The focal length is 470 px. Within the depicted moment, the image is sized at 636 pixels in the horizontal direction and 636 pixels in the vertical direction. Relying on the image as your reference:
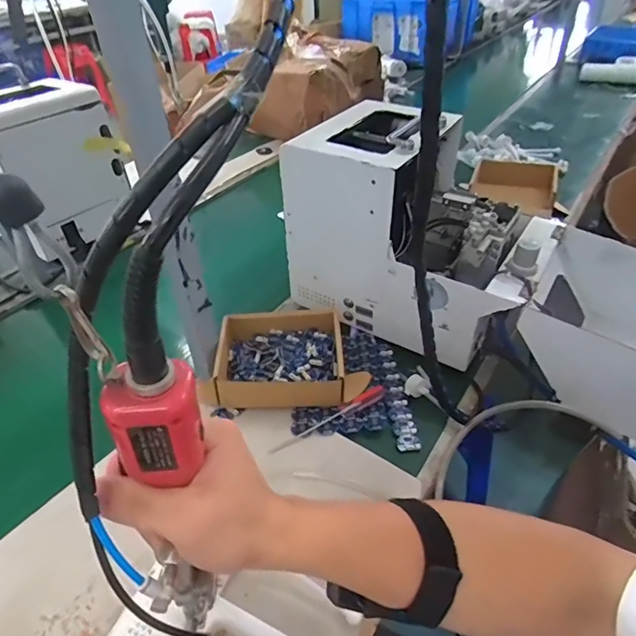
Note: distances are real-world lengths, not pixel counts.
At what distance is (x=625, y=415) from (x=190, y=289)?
1.763 ft

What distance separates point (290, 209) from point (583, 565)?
521 millimetres

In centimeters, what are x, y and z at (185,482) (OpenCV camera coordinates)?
(-6.9, 8.5, 24.5)

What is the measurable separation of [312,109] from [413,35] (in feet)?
2.604

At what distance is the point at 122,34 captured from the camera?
0.396 m

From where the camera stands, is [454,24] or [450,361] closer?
[450,361]

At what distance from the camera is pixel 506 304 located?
1.834ft

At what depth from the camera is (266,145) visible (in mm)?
1303

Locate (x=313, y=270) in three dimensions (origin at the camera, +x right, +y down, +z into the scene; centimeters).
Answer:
(-0.6, -7.1, 70.8)

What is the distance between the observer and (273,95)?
1.212 metres

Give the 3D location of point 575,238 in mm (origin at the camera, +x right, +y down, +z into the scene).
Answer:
(366, -113, 672)

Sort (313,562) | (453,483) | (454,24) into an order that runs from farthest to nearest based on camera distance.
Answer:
1. (454,24)
2. (453,483)
3. (313,562)

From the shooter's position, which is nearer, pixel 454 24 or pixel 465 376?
pixel 465 376

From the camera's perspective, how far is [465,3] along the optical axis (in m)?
1.743

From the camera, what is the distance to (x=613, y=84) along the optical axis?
221.7 cm

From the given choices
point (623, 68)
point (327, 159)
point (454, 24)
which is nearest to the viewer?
point (327, 159)

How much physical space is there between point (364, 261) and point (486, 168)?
0.639 meters

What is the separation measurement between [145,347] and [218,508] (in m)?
0.107

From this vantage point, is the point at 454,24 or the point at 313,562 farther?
the point at 454,24

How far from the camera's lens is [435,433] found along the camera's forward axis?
23.34 inches

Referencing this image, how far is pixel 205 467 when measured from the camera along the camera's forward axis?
25.8 cm

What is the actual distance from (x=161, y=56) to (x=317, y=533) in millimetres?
1135

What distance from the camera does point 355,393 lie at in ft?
2.091
